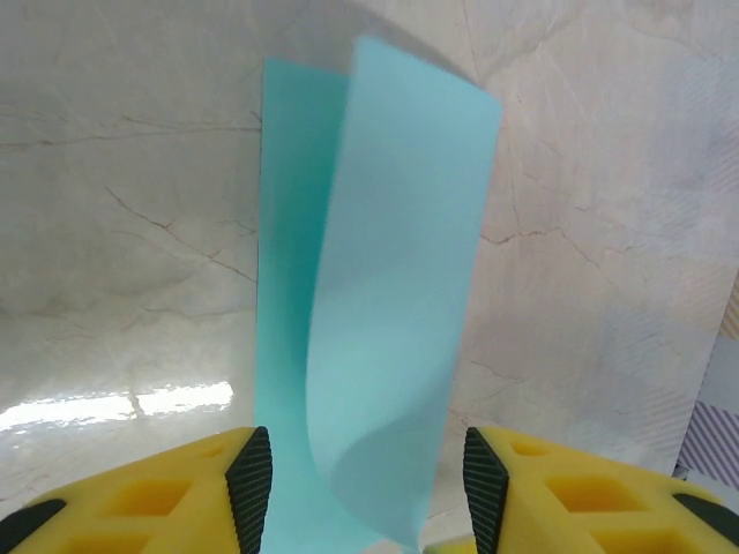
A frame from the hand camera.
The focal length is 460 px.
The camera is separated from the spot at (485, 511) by 7.9 centimeters.
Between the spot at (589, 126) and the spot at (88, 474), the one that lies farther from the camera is the spot at (589, 126).
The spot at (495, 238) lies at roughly 20.5 centimeters from the camera.
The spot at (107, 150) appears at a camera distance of 10.5 centimeters.
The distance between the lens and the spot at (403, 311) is 18.3 centimeters.
